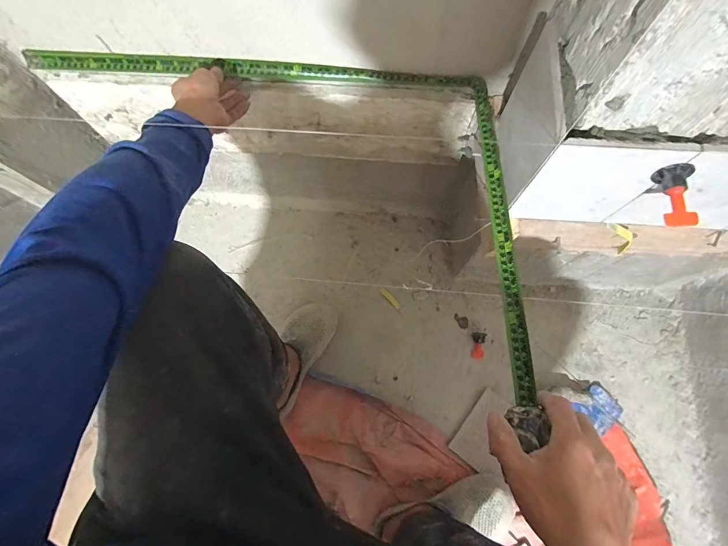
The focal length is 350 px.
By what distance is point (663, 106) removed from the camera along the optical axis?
306mm

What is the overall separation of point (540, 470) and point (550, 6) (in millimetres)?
481

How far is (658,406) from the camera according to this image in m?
0.74

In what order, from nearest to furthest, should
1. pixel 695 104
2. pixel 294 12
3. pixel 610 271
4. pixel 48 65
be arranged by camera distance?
pixel 695 104
pixel 294 12
pixel 48 65
pixel 610 271

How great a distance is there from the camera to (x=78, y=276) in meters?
0.24

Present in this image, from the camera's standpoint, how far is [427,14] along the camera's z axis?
1.411 feet

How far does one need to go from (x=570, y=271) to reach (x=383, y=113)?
19.50 inches

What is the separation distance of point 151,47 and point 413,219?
60.9cm

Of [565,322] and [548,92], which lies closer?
[548,92]

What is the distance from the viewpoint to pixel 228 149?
692 mm

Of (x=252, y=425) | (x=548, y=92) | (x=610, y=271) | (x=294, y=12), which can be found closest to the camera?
(x=548, y=92)

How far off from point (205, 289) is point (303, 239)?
1.821 ft

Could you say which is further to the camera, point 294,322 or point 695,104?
point 294,322

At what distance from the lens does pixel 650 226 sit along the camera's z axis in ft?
1.52

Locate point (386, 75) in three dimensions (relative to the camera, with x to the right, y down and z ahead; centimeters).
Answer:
(3.3, -28.8, 51.6)

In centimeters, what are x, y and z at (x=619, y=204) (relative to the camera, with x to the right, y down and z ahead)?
(30.0, -8.1, 41.3)

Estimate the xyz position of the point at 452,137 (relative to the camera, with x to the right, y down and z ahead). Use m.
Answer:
(0.149, -0.229, 0.593)

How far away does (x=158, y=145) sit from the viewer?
1.149 ft

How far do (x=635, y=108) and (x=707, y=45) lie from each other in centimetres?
6.2

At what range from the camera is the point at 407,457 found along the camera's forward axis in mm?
713

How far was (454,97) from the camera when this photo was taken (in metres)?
0.52

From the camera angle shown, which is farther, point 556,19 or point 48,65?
point 48,65

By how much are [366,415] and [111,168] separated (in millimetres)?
612
